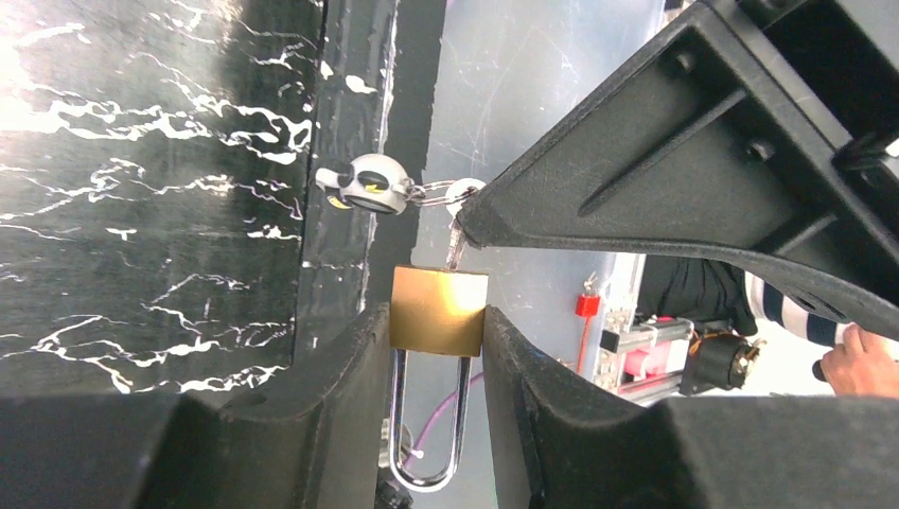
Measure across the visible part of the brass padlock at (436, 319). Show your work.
Physical size ≈ 2.7 cm
Edges: (433, 354), (442, 269)
Size in pixels = √((442 − 433)² + (354 − 269)²) = 85 px
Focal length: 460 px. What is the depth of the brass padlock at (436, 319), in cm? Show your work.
Depth = focal length × physical size / size in pixels = 460 × 2.7 / 85 = 14.6 cm
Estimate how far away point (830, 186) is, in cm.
10.6
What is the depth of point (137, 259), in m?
0.333
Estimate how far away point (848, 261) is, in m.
0.117
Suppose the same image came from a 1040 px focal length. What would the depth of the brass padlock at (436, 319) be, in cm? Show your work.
Depth = focal length × physical size / size in pixels = 1040 × 2.7 / 85 = 33.0 cm
